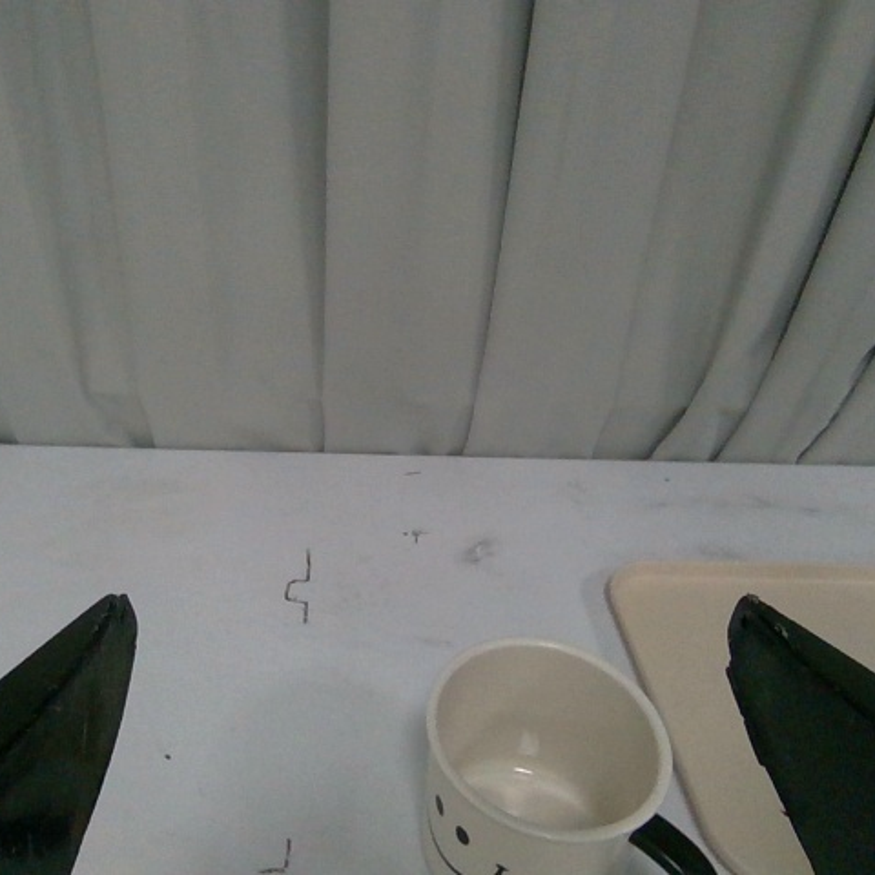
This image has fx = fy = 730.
> Does aligning the hand with the mug at x=542, y=768 involve moving right? Reply YES or NO.
YES
> Up or down, going by the wrist camera, to point the end effector at the mug at x=542, y=768? Reply in plain English.
Move the hand down.
> What's the approach distance from the fingertips to the mug at x=542, y=768? (in metres) Reply in plain English.
The mug at x=542, y=768 is 0.158 m ahead.
